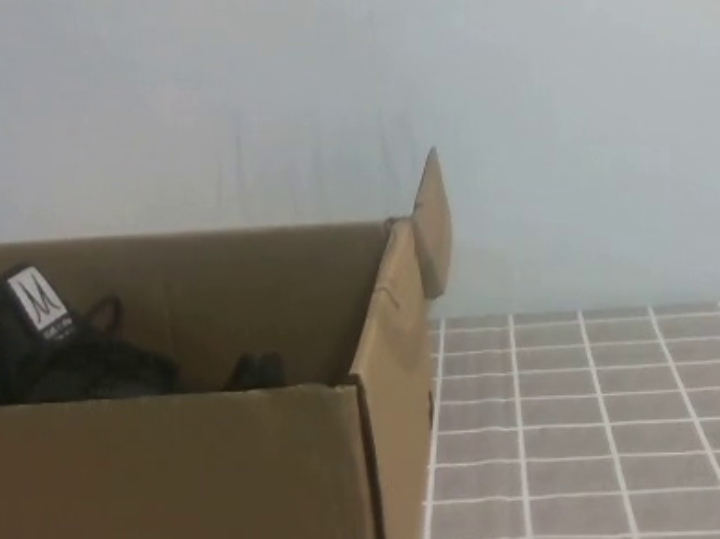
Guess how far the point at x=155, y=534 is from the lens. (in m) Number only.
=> 0.401
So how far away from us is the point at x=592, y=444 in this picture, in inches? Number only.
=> 23.1
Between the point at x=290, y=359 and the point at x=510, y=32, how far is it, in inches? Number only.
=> 10.8
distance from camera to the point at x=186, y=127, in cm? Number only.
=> 77.1
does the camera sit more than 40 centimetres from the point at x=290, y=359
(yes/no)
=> yes
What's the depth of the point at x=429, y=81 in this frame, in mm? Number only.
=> 740
